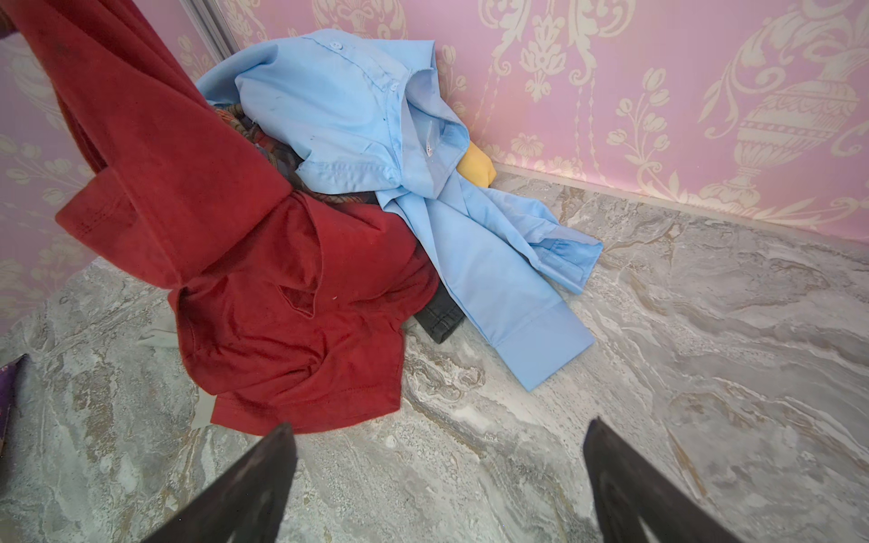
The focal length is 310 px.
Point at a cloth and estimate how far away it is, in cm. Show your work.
Location: (475, 166)
Edges: (463, 156), (494, 179)
Span in the image = √((494 − 463)² + (179 − 156)²) = 39 px
Actual span ≈ 5.2 cm
Depth = focal length × actual span ÷ span in the image = 310 × 5.2 ÷ 39 = 41.3 cm
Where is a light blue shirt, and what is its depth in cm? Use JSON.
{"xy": [342, 95], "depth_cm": 31.9}
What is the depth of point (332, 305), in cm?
30.2
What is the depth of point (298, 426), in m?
0.306
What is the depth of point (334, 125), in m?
0.319
